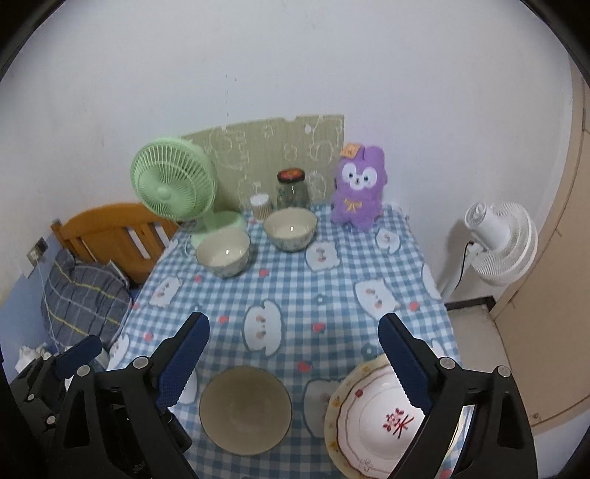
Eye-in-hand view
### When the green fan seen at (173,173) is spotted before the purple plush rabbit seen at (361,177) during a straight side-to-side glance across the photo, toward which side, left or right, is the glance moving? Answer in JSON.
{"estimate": "right"}

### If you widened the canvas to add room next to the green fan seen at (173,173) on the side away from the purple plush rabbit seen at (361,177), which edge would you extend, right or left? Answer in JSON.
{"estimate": "left"}

